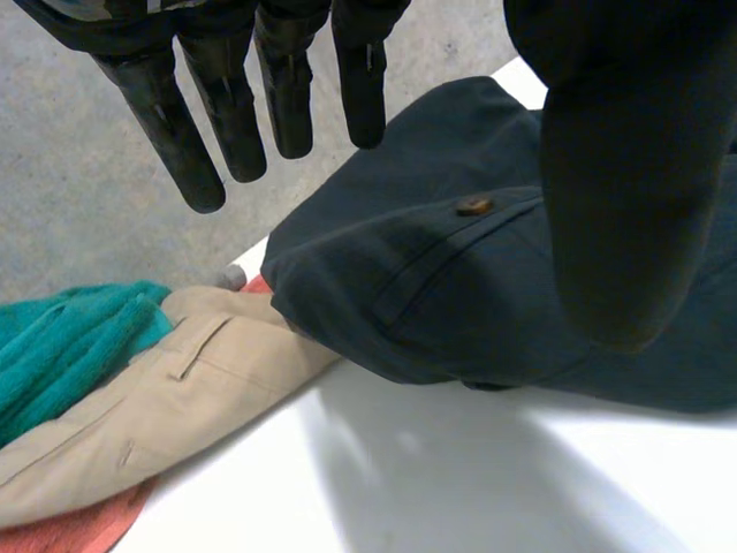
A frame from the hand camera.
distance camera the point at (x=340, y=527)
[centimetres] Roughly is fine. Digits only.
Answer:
20
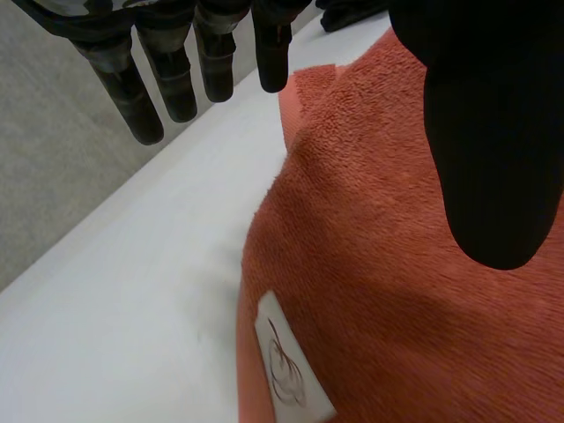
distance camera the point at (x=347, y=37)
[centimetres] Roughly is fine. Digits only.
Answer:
56
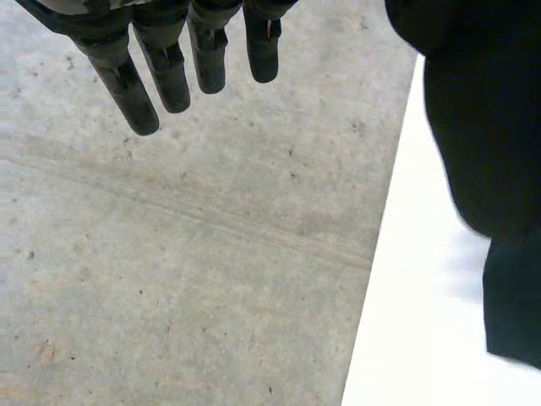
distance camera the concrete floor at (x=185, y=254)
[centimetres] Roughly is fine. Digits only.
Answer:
49
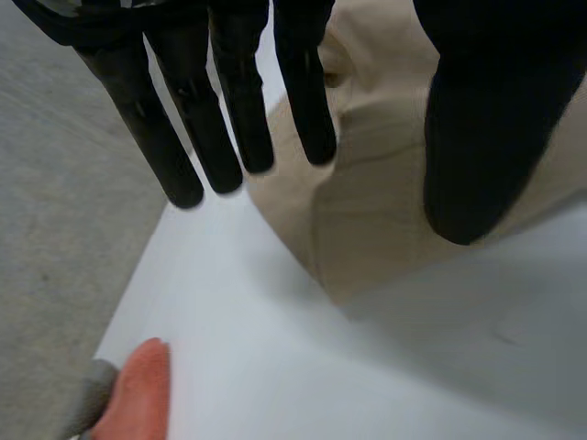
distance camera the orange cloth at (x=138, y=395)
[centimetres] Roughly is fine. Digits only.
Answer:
26
